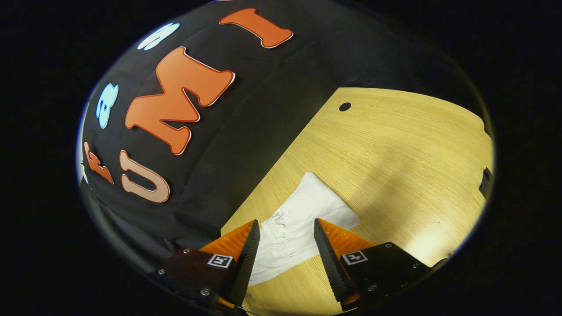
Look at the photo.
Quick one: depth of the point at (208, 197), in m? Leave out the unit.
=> 0.578
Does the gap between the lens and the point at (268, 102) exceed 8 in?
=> Yes
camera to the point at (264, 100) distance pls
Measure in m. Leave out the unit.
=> 0.443
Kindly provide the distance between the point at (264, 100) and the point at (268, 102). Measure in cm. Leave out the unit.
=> 1.5
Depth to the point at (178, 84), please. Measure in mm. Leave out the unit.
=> 283
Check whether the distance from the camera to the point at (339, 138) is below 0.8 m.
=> Yes
